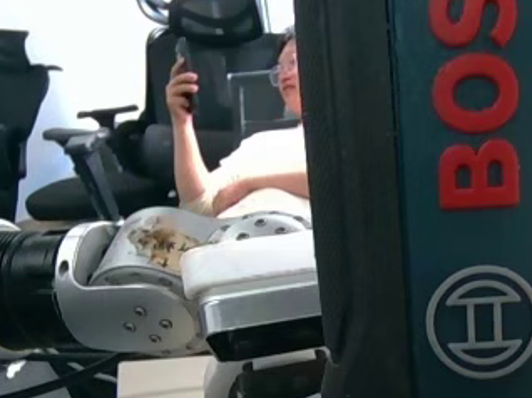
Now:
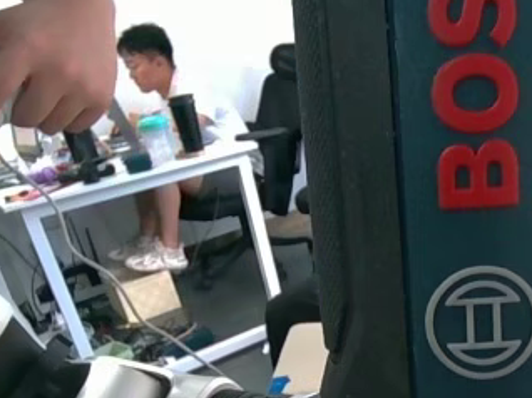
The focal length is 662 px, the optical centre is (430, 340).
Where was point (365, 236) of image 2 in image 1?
on the gripper
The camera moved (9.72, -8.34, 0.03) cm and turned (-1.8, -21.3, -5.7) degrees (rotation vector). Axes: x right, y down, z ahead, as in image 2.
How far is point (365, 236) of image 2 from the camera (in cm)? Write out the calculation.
Same point in image 1: it moves with the camera, so can't triangulate
Estimated depth ≈ 6.6 cm
